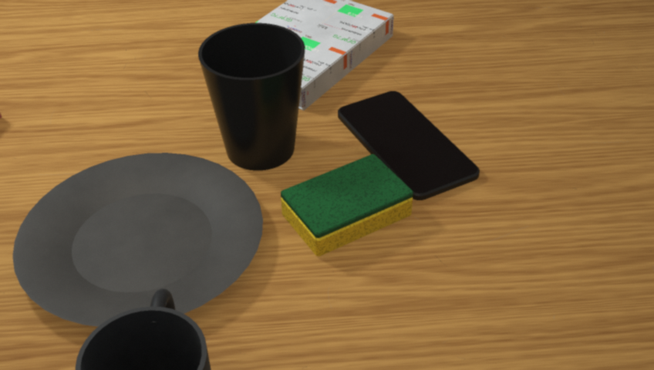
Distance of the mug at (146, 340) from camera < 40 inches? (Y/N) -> Y
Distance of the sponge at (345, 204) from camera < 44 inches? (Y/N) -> Y
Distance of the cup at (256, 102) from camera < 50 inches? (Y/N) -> Y
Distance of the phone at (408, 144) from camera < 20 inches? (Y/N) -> N
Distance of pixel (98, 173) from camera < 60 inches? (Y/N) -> Y
